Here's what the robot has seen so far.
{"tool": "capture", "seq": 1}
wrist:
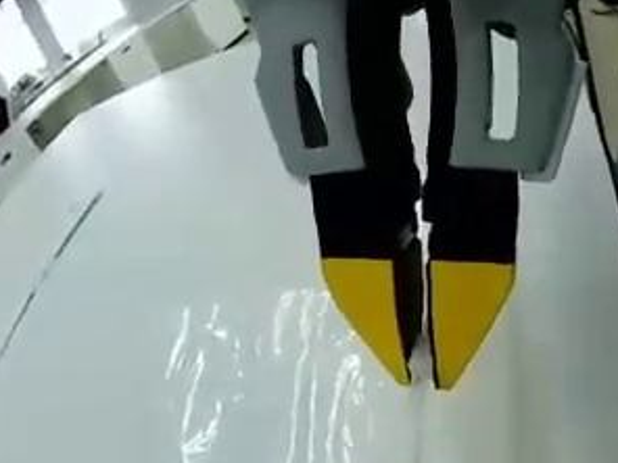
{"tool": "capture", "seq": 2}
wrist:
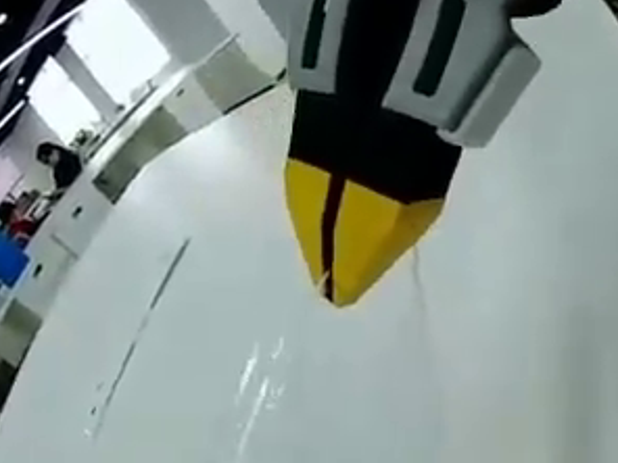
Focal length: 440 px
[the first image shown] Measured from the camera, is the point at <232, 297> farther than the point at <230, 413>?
Yes
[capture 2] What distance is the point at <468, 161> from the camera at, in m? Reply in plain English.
The distance from the camera to the point at <468, 161> is 0.36 m.
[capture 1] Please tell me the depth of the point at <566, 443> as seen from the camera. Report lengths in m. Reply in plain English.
Measured from the camera, the point at <566, 443> is 0.15 m away.
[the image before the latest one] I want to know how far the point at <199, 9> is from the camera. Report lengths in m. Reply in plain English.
The depth of the point at <199, 9> is 3.71 m.
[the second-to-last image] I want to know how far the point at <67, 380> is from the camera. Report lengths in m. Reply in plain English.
Relative to the camera, the point at <67, 380> sits at a depth of 0.32 m.
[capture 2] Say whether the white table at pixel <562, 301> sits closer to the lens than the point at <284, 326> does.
Yes
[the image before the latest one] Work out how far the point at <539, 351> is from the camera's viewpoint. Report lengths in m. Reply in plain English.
From the lens, the point at <539, 351> is about 0.18 m away.
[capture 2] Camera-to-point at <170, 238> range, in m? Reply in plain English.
The distance between the camera and the point at <170, 238> comes out to 0.66 m.
